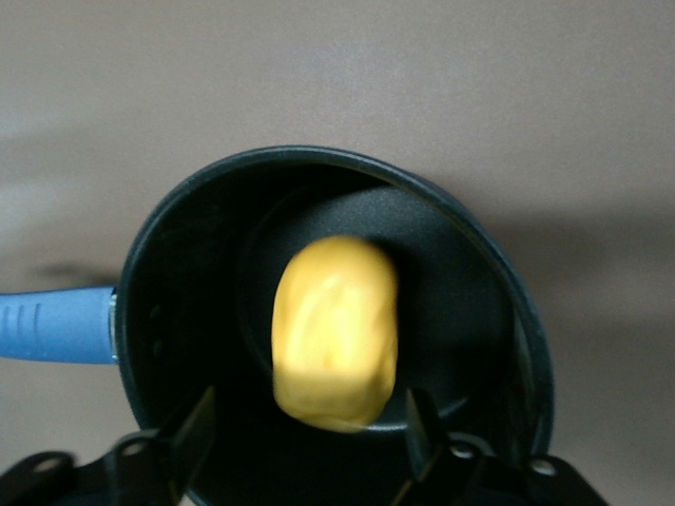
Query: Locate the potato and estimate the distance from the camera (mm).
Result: (335, 332), 161 mm
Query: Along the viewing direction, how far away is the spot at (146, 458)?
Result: Estimated at 107 mm.
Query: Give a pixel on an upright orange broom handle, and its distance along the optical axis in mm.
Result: I can't spot any upright orange broom handle.
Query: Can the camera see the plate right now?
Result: No.
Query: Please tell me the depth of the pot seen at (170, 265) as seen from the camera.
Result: I'd estimate 181 mm.
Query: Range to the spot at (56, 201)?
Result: Roughly 278 mm from the viewpoint.
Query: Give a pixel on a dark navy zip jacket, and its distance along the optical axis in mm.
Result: I don't see any dark navy zip jacket in this image.
